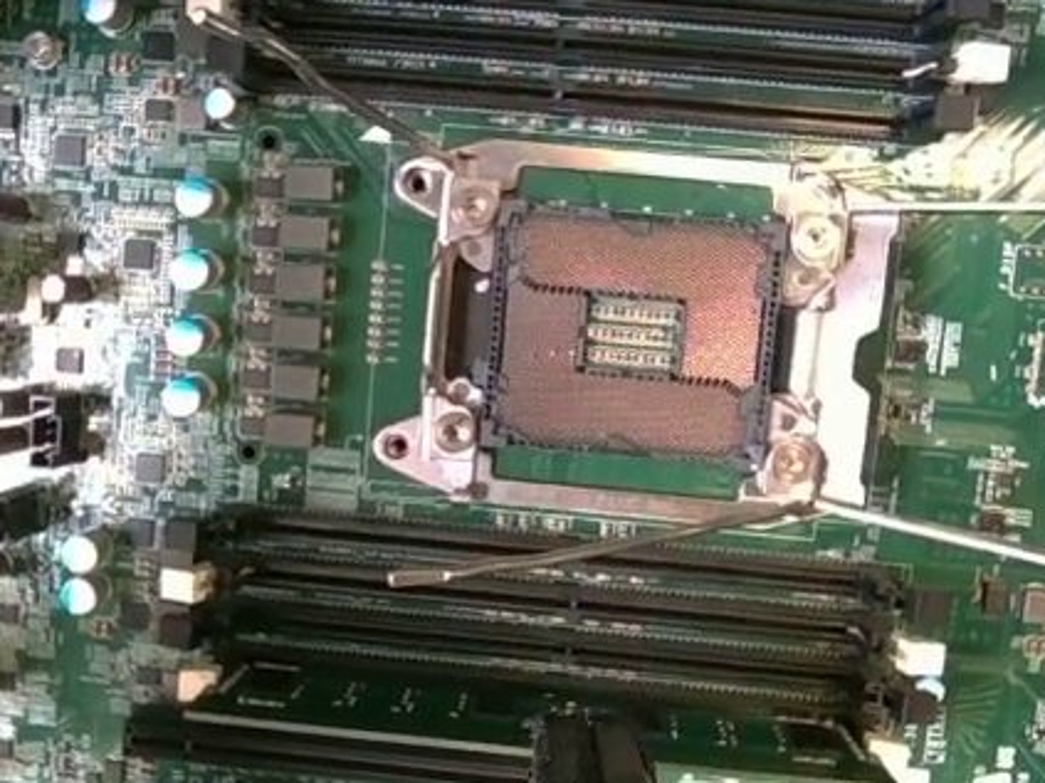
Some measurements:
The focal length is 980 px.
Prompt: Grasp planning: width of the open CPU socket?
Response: 8.6 centimeters.

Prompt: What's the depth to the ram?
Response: 18.9 centimeters.

